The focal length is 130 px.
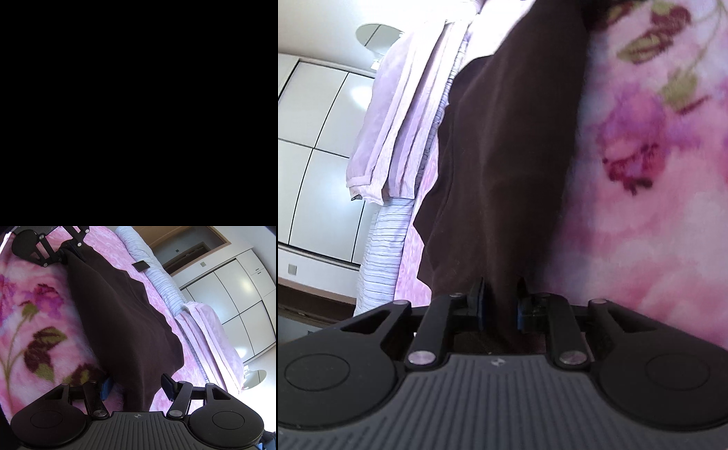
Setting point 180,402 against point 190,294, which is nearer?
point 180,402

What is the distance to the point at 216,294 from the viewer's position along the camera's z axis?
1272 mm

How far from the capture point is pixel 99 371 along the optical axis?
0.141 m

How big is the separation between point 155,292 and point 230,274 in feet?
4.024

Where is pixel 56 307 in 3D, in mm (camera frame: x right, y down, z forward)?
(-97, -46, 132)

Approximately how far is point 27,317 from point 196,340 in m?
0.778

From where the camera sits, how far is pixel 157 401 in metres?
0.220

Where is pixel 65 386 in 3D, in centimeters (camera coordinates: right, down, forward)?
(-5.1, 3.1, 8.2)

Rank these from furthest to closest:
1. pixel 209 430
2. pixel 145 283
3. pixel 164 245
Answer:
pixel 164 245
pixel 145 283
pixel 209 430

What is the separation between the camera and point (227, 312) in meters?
1.262

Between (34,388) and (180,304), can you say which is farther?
(180,304)

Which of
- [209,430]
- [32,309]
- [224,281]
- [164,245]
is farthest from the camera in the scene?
[164,245]

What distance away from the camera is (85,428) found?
0.046 metres

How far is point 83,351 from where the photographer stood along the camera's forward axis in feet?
0.457

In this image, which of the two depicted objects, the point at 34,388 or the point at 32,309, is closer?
the point at 34,388

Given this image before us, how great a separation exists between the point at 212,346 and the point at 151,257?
750 millimetres

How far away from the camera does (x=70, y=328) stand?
139 millimetres

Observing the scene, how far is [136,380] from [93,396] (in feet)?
0.197

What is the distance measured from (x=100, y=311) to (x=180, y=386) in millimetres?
106

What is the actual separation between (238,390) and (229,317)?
1091 mm

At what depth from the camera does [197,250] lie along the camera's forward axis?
4.608 feet

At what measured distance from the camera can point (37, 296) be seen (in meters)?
0.115

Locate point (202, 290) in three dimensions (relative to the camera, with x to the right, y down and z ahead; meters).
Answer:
(0.846, -0.672, 1.336)
